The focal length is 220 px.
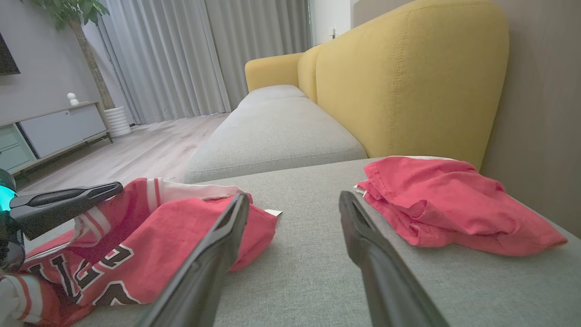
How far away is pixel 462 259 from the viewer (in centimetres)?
22.1

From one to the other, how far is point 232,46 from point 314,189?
3.588m

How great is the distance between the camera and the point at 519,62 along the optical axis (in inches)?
19.68

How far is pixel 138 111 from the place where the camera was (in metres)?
3.490

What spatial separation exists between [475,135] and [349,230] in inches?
27.39

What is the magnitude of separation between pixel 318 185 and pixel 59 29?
3771 millimetres

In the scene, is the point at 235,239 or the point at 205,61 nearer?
the point at 235,239

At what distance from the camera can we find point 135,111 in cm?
348.4

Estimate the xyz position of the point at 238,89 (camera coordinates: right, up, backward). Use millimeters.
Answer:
(-823, 1433, -3478)

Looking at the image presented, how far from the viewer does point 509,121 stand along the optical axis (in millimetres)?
547

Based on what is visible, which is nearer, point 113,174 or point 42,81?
point 113,174

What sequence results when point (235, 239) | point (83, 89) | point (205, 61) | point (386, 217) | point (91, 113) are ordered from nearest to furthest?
point (235, 239) < point (386, 217) < point (91, 113) < point (83, 89) < point (205, 61)

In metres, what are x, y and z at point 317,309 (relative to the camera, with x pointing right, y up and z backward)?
(0.023, -0.111, -0.193)

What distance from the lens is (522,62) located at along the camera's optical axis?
0.495 meters

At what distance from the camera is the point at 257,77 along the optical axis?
2666 mm

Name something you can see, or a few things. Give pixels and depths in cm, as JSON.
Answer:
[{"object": "jersey", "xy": [172, 235], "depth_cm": 21.3}]

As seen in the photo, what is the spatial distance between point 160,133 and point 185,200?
305.1 centimetres

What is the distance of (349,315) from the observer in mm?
185
